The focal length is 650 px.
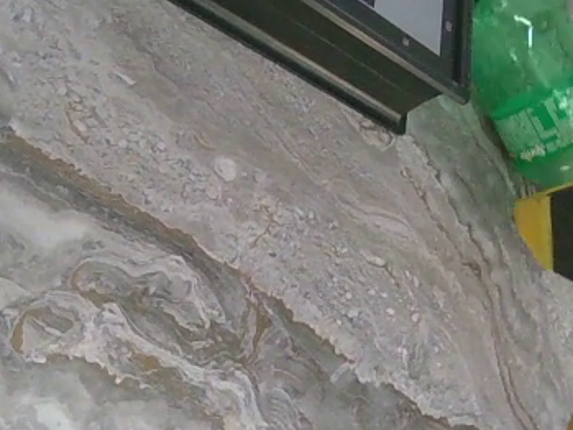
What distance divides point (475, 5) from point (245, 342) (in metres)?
0.214

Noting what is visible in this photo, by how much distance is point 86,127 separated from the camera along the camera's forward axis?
0.743ft

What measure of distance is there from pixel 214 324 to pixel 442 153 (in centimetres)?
17.1

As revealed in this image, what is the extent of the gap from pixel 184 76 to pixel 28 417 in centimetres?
14.2

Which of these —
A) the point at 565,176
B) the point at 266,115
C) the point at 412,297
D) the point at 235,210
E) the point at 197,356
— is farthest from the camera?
the point at 565,176

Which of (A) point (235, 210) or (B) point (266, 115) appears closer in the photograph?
(A) point (235, 210)

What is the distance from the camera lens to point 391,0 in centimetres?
28.7

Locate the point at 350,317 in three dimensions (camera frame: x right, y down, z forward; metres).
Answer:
(0.027, 0.044, 0.278)

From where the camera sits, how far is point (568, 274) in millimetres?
292

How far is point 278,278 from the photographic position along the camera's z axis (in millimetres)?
260

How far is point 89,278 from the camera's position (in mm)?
212

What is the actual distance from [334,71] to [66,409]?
0.185 metres

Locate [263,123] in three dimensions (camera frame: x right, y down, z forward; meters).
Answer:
(-0.010, -0.039, 0.278)

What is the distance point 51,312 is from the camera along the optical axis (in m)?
0.202

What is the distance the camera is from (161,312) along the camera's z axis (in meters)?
0.225

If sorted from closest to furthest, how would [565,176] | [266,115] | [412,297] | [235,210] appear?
[235,210]
[266,115]
[412,297]
[565,176]

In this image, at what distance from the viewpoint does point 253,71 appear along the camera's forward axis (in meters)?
0.283

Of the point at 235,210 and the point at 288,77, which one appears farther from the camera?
the point at 288,77

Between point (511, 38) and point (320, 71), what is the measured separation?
0.334 feet

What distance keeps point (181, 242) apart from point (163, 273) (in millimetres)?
14

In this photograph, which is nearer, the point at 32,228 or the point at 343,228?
the point at 32,228

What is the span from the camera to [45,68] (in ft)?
0.730

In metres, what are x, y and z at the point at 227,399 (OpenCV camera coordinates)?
(-0.022, 0.067, 0.232)
